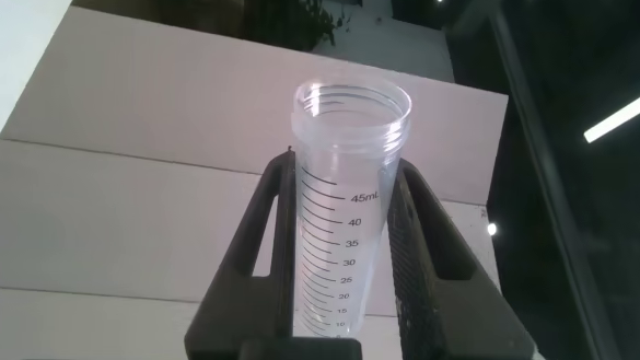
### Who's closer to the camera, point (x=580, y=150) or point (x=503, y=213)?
Point (x=580, y=150) is closest.

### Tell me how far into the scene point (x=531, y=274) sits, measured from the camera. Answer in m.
Approximately 3.57 m.

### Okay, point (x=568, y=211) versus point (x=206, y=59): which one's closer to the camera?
Point (x=206, y=59) is nearer.

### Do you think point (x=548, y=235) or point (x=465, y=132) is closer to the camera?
Point (x=465, y=132) is nearer the lens.

